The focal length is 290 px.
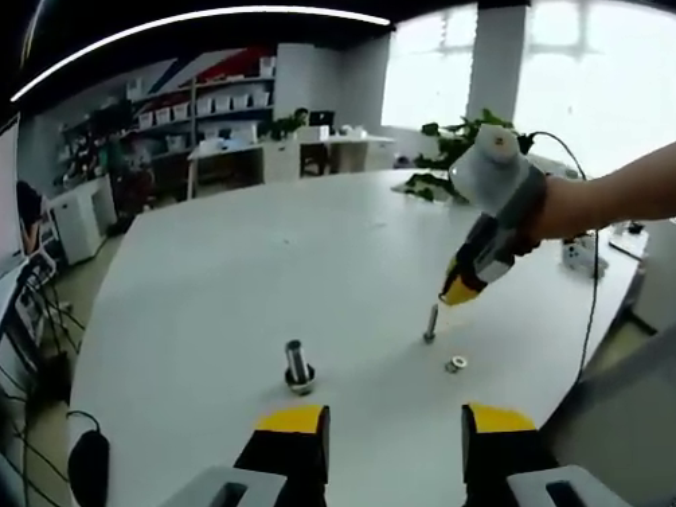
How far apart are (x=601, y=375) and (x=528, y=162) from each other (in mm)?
1531

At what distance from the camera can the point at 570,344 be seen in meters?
0.318

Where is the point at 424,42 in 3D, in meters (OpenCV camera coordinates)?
(0.992, -2.967, 3.017)

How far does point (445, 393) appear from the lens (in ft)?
0.915

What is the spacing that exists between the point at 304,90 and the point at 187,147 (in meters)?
2.293

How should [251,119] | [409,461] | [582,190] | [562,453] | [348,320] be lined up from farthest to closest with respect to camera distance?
[251,119], [562,453], [348,320], [409,461], [582,190]

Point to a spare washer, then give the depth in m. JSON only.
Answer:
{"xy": [456, 365], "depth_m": 0.311}

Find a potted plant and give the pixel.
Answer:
(457,151)

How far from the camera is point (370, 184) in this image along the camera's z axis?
1127mm

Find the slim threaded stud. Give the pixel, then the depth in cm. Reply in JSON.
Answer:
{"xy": [432, 323], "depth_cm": 34.4}

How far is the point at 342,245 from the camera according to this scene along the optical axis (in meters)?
0.622

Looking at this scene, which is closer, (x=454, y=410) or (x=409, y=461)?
(x=409, y=461)

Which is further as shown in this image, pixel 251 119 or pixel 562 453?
pixel 251 119

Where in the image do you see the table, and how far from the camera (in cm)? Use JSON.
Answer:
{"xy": [241, 276], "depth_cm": 51.6}

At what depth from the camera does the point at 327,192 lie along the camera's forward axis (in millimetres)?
1012

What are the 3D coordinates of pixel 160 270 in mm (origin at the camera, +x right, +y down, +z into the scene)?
(-396, 27, 541)

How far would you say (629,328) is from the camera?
1140 mm

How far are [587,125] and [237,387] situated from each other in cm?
288.1

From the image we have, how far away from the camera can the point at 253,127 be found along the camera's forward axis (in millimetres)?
2922

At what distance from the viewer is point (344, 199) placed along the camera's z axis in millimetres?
935

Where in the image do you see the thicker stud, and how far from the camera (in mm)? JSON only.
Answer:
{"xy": [297, 362], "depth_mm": 277}

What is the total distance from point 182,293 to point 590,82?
304.6 centimetres
